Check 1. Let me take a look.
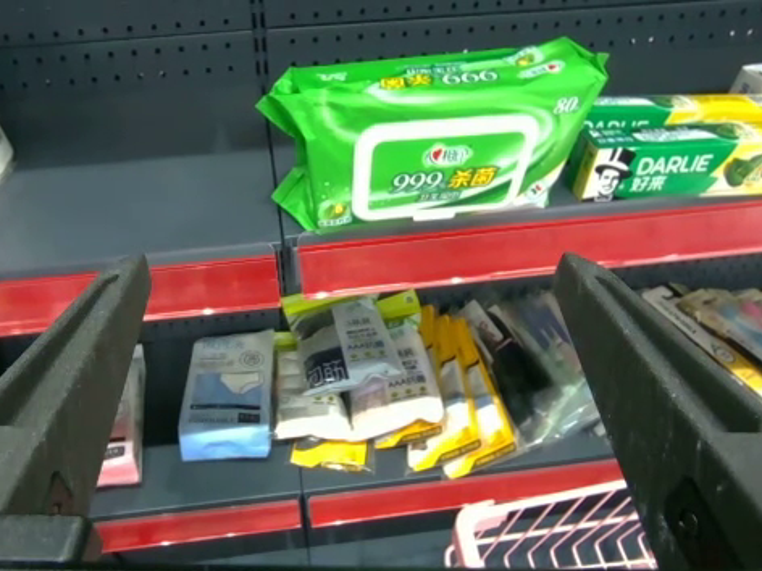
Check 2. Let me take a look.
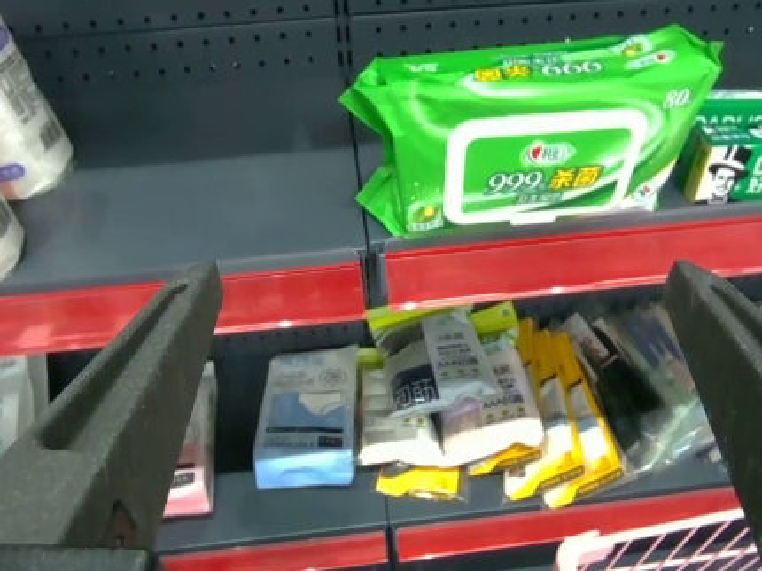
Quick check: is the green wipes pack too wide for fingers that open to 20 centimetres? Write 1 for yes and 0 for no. 0
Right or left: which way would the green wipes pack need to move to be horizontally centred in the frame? Left
